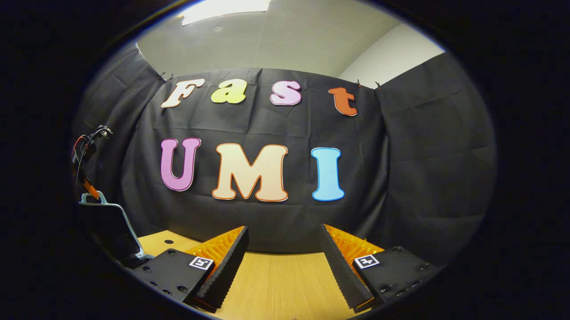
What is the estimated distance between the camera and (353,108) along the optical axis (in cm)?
85.4

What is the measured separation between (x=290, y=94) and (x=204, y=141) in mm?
600

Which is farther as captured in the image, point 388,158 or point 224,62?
point 224,62

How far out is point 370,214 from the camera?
73.4 centimetres

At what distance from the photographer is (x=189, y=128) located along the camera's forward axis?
663 millimetres

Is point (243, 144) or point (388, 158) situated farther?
point (388, 158)

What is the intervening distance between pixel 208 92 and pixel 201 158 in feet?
1.734

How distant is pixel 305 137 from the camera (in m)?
0.752

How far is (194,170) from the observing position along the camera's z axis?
2.014 feet

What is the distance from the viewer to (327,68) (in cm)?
190.1

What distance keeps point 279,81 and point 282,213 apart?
925 millimetres

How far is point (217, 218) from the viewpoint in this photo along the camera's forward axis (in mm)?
587

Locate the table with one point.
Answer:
[276, 284]

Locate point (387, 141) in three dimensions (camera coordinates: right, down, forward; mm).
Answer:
(736, -177, 831)

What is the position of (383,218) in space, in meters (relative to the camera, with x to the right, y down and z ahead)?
(0.665, 0.422, 0.736)

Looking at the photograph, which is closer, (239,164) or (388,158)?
(239,164)

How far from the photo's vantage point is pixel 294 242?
1.987 ft

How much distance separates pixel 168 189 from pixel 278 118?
2.493 feet
